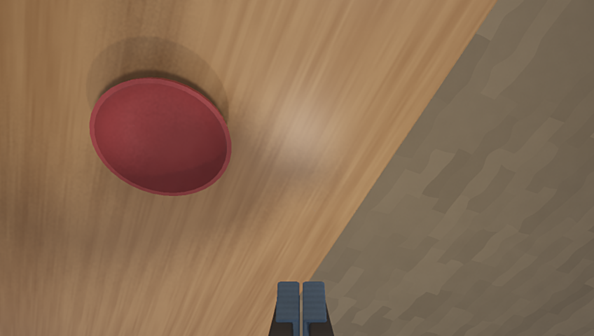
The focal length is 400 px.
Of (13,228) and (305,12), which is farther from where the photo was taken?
(13,228)

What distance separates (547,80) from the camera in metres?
0.921

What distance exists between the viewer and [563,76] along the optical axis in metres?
0.917

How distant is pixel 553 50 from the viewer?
880mm

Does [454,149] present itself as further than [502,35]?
Yes

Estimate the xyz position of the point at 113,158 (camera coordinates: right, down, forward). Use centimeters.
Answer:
(-12.6, -0.7, 27.6)

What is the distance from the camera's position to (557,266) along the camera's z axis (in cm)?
131.0

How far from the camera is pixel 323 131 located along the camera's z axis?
0.289 metres

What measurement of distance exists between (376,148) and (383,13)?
0.317 ft

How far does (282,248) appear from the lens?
0.359 metres

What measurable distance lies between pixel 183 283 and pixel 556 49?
91.5 cm

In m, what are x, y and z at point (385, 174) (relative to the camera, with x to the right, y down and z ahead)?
(0.236, 0.018, 1.072)

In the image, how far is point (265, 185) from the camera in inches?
12.46

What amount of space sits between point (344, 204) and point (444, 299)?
1.250 m

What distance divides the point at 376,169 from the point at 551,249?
1.231m

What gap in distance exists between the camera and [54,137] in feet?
0.940

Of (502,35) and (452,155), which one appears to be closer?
(502,35)
